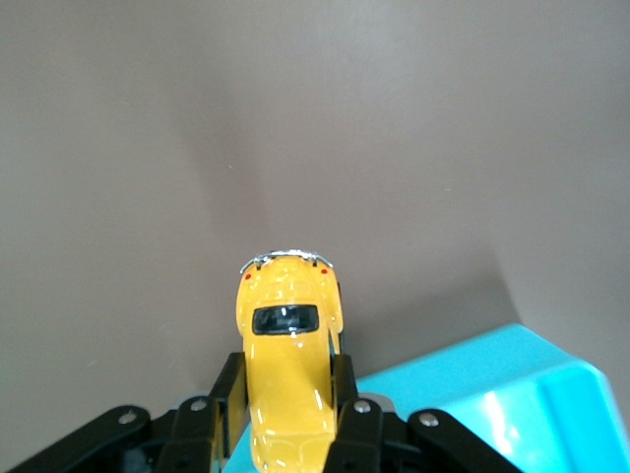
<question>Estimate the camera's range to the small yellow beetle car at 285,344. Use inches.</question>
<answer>6.0 in</answer>
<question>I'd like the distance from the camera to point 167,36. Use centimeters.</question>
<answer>34.2 cm</answer>
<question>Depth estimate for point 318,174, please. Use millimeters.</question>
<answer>355 mm</answer>
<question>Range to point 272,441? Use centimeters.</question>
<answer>15.2 cm</answer>
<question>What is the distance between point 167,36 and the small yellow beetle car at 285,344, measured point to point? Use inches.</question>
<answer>12.6 in</answer>
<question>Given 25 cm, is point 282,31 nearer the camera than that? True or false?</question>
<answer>false</answer>
